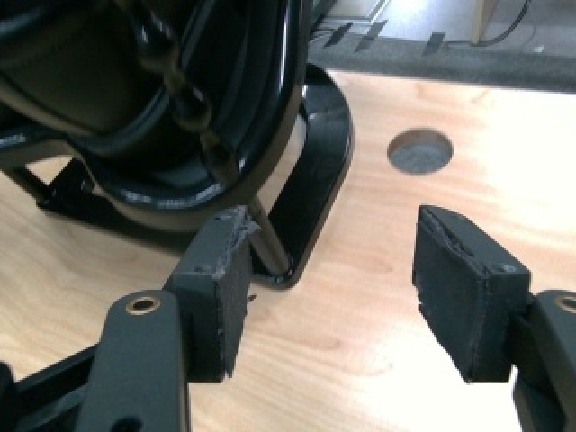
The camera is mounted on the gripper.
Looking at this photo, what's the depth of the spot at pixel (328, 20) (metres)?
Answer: Approx. 1.67 metres
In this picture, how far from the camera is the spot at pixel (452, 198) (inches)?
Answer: Approx. 11 inches
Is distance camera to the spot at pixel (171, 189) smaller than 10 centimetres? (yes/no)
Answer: No
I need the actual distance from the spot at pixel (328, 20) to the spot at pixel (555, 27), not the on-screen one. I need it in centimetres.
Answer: Approx. 86 centimetres
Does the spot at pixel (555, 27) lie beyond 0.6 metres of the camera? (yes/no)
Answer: Yes
